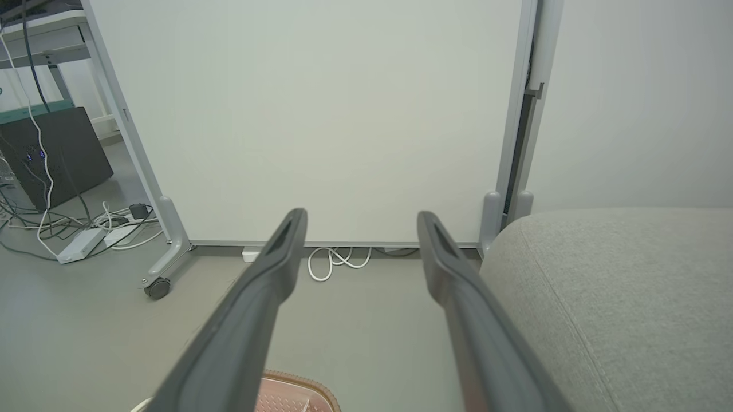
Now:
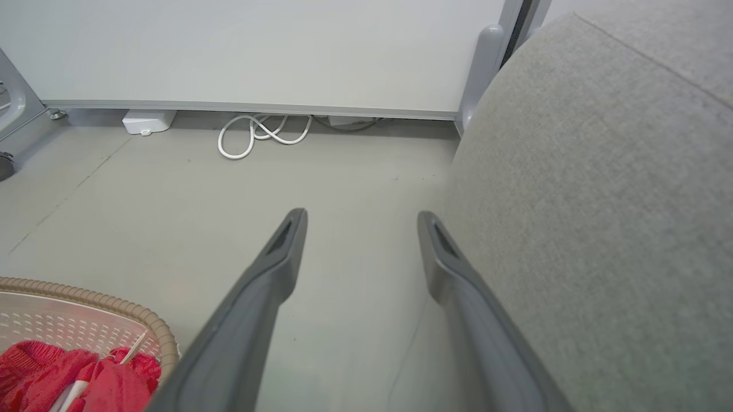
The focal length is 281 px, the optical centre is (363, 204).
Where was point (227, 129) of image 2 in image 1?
[312, 257]
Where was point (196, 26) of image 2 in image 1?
[305, 200]
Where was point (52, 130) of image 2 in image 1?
[189, 259]
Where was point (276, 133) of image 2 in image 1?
[347, 259]
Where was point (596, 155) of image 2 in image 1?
[521, 304]
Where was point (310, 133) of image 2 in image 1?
[371, 258]
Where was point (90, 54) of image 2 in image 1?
[234, 214]
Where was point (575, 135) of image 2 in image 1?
[515, 294]
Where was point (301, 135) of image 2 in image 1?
[365, 260]
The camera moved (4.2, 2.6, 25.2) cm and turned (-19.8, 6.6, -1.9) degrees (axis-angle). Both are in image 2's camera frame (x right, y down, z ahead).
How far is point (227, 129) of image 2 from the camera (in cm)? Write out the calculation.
Same point in image 1: (312, 257)
Lens distortion: small
With the camera's turn undone = (312, 257) rotated by (19.8, -6.6, 1.9) degrees = (278, 157)
Parallax in x = 278 - 227 = 51 px
Pixels from centre = 278 - 363 = -85 px
Depth = (focal length * move right - pixels from centre * move ahead) / parallax = (281 * 4.2 - (-85) * 25.2) / 51 = (1180.2 - (-2142)) / 51 = 3322.2 / 51 = 65.1 cm
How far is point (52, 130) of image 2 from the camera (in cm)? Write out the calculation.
Same point in image 1: (189, 259)
Lens distortion: too large to triangulate
Depth: about 64.5 cm
